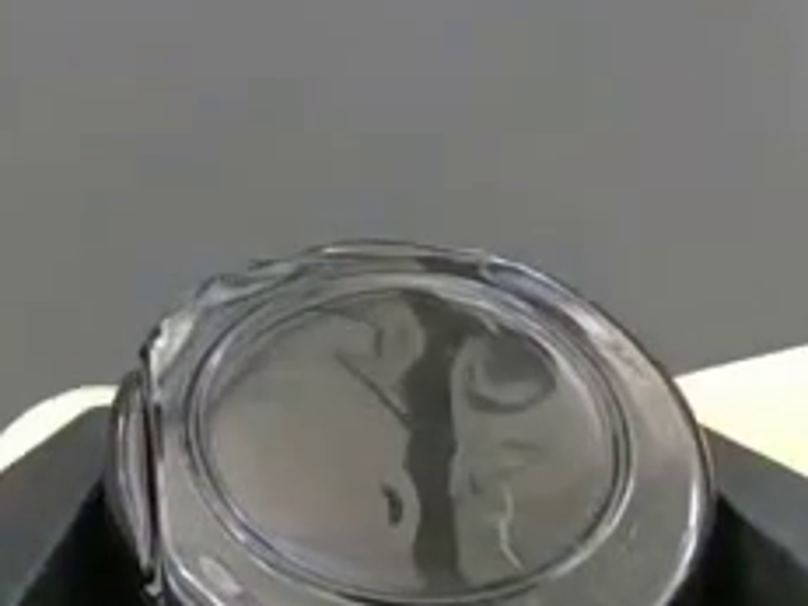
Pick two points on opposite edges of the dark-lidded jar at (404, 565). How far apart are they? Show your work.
Physical size: about 4.0 cm
Edge pixels: (134, 565), (697, 565)
Size in pixels = 697 - 134 = 563 px
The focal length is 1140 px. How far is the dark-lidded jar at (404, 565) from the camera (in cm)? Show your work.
Depth = focal length * physical size / size in pixels = 1140 * 4.0 / 563 = 8.1 cm
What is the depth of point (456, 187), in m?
0.235
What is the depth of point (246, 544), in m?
0.085
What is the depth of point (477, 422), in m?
0.090
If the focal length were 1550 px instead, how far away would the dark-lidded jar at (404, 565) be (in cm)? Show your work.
Depth = focal length * physical size / size in pixels = 1550 * 4.0 / 563 = 11.0 cm
